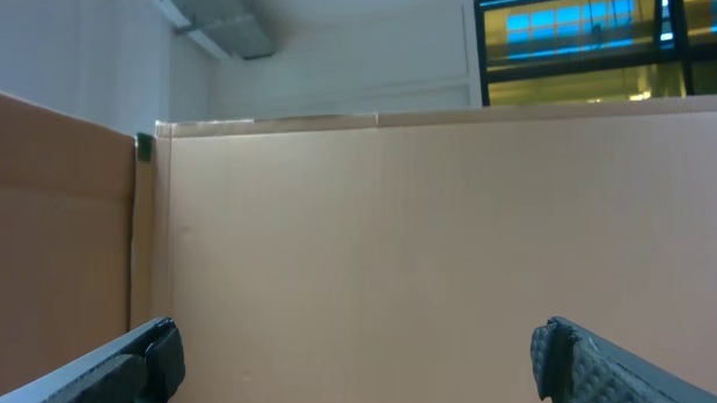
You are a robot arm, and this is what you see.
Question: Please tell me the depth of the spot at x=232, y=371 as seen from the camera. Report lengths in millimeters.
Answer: 804

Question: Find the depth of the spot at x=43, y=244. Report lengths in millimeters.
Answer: 625

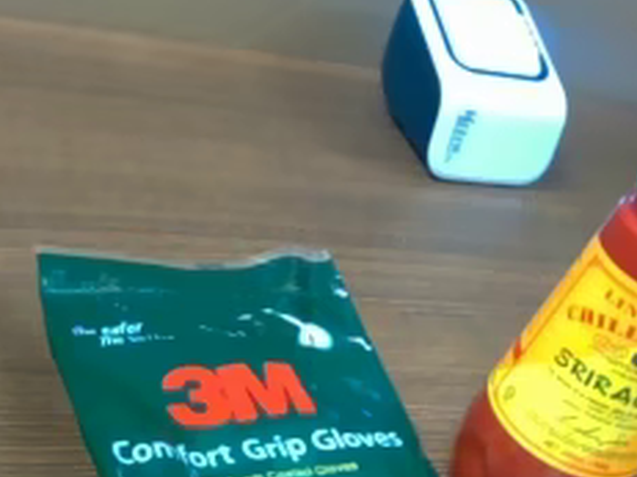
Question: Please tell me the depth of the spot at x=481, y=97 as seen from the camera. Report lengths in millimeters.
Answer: 539

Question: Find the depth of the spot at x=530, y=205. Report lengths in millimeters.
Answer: 566

